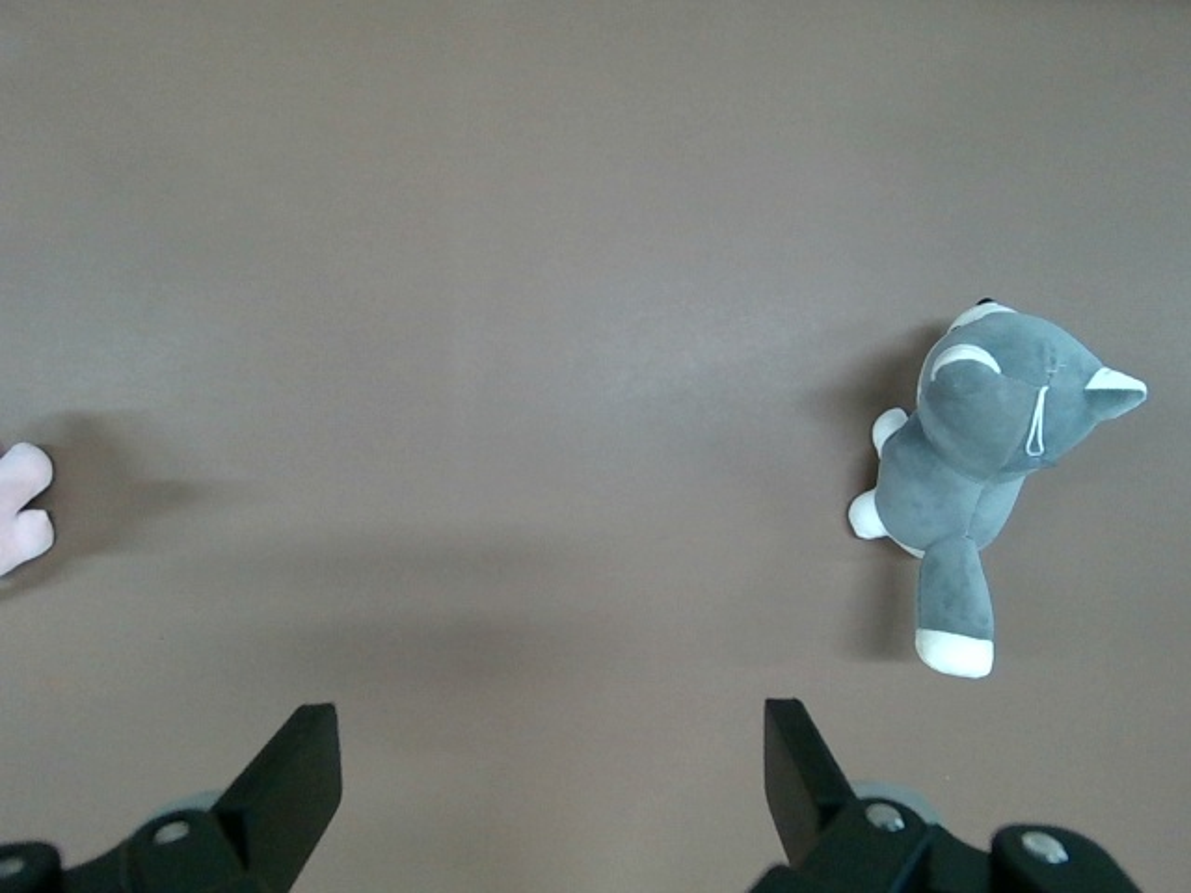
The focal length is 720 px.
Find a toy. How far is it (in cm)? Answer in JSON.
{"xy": [26, 469], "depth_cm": 57.0}
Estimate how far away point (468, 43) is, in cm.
59.8
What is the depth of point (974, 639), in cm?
50.3
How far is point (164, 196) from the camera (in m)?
0.59
